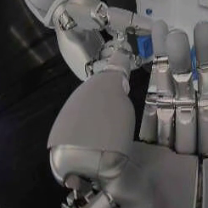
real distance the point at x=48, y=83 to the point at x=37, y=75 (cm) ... 22
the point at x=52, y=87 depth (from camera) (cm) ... 131
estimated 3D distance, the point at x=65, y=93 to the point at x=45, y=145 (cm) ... 49
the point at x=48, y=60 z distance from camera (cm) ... 139
